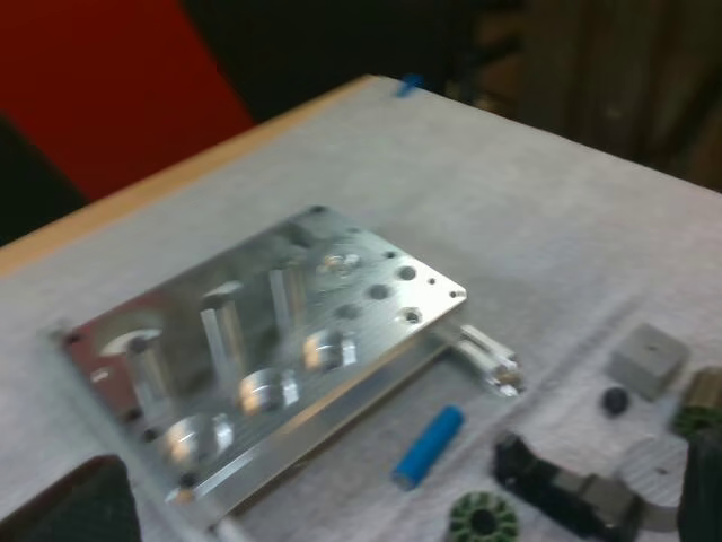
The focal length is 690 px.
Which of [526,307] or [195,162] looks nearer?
[526,307]

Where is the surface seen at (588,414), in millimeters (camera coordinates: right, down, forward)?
(146, 90, 474)

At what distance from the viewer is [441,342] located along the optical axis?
492 mm

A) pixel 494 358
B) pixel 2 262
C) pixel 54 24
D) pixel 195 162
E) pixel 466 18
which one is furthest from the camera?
pixel 466 18

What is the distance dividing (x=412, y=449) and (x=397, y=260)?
14.8 centimetres

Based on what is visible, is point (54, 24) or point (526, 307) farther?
point (54, 24)

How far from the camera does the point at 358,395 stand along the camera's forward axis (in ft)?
1.469

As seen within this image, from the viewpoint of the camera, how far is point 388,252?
53.1 centimetres

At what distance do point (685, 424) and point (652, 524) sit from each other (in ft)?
0.254

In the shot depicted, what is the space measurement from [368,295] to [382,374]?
6.6 centimetres

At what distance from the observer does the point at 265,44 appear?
112.8cm

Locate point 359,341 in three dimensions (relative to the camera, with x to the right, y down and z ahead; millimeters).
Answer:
(-11, 39, 461)

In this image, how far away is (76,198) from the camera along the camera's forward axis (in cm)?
101.4

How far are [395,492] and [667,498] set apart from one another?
0.159 meters

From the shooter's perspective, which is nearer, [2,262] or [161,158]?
[2,262]

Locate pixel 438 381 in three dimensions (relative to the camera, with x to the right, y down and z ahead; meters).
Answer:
(0.046, 0.071, 0.501)

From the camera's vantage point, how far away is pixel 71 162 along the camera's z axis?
98.5cm

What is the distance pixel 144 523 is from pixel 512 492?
228mm

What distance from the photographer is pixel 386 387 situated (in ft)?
1.531

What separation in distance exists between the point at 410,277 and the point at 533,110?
1.185m

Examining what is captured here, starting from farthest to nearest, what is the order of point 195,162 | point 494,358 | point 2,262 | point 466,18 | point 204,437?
point 466,18, point 195,162, point 2,262, point 494,358, point 204,437

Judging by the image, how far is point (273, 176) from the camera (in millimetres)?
733

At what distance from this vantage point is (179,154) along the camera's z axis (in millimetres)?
1107
